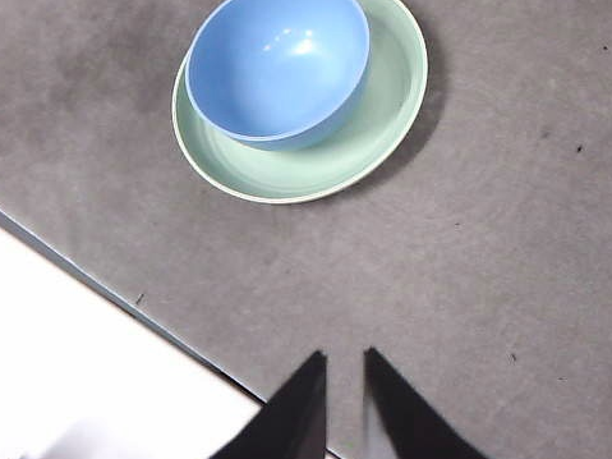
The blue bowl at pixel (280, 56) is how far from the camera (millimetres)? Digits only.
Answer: 456
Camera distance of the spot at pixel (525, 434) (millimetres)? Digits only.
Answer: 331
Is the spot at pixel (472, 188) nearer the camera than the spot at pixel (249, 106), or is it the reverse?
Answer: spot at pixel (472, 188)
